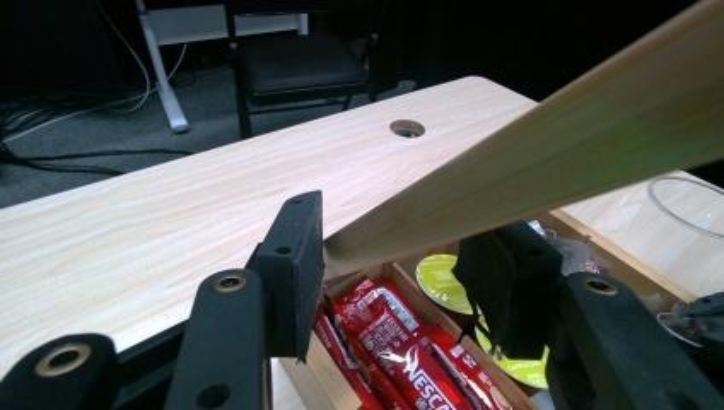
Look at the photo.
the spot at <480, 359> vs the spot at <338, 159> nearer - the spot at <480, 359>
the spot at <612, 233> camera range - 38.8cm
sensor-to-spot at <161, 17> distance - 165.8cm
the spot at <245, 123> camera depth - 120.0cm
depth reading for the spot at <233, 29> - 100.2cm
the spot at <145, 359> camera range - 6.3cm
